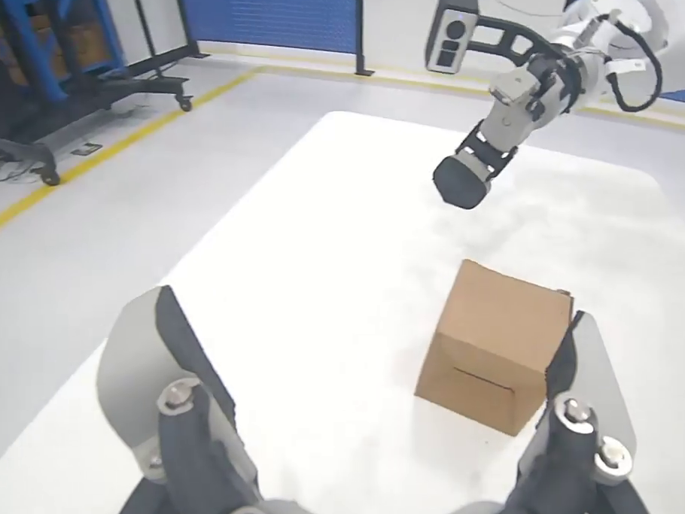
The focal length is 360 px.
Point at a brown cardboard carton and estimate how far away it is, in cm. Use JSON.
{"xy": [500, 360], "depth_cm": 22.1}
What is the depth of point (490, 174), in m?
0.37
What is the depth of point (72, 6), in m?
2.02
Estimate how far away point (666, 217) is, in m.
0.52
